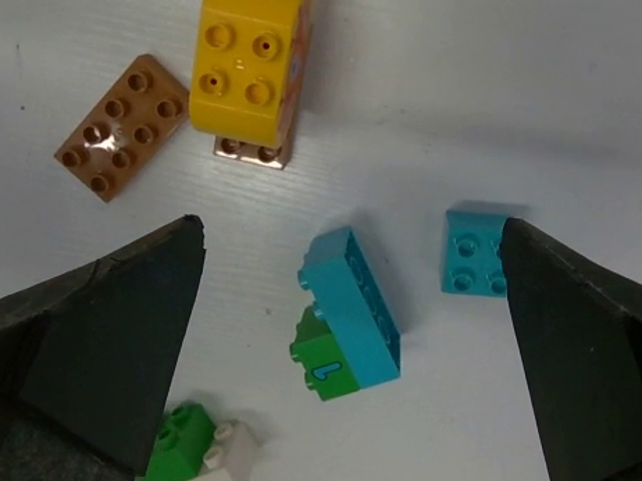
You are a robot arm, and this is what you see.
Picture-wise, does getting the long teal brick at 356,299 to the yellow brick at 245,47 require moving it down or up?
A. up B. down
A

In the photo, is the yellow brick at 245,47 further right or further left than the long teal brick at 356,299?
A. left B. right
A

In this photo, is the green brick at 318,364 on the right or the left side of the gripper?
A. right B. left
B

